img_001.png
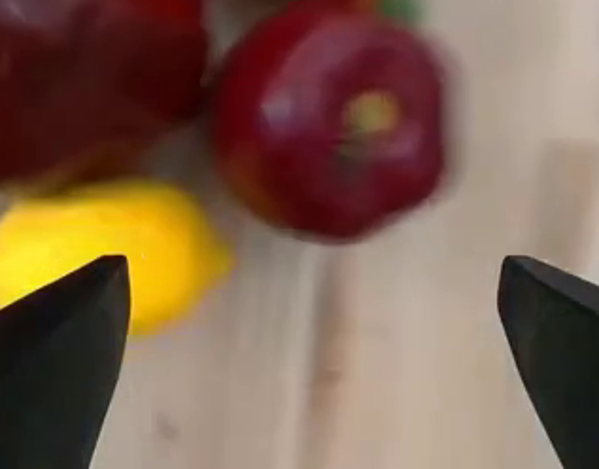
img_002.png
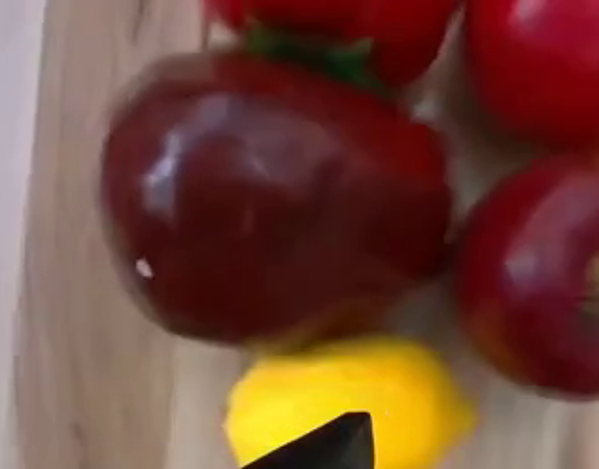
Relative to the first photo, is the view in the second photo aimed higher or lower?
higher
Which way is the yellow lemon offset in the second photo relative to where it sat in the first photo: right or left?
right
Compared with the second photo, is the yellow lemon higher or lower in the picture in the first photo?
higher
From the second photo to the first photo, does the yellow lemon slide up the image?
yes
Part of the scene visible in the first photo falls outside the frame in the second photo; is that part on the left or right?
right
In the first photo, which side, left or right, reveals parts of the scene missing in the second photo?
right
